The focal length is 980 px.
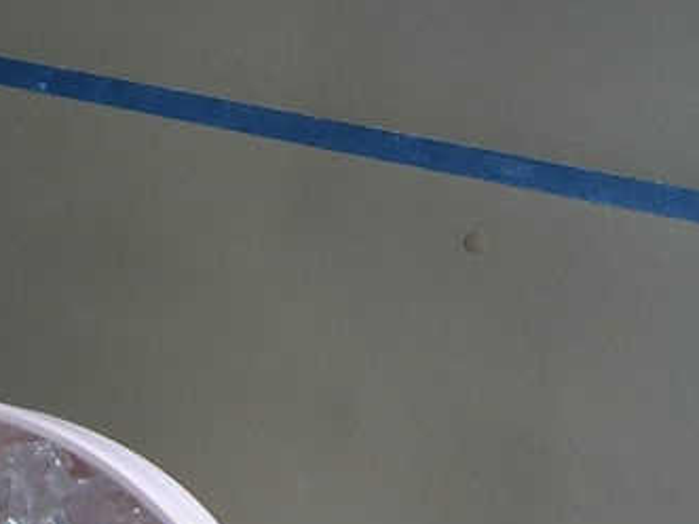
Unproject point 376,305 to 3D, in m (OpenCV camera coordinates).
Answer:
(0.009, 0.014, 0.324)

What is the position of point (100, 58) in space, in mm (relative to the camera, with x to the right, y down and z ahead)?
(-87, -72, 343)

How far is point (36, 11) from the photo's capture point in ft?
1.142

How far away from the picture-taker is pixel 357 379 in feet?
1.062

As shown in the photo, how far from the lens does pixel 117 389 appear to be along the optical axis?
33.7 cm

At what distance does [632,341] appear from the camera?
0.310 metres

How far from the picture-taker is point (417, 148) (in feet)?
1.062

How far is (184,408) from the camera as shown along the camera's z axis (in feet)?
1.091

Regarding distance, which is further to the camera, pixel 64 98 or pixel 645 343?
pixel 64 98

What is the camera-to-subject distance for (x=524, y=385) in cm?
31.5

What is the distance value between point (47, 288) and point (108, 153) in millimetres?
52

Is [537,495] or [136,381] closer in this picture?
[537,495]

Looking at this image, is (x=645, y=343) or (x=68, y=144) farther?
(x=68, y=144)

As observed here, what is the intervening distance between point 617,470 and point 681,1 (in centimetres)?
15.2

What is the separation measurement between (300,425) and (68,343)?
3.41 inches

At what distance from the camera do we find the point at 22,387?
343 millimetres

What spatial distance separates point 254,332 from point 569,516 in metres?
0.118

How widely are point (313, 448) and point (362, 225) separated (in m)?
0.076

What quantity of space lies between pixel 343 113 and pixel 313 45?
0.026m

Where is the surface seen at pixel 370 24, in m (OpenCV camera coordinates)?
(0.007, -0.080, 0.328)

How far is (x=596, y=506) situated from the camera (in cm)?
30.9
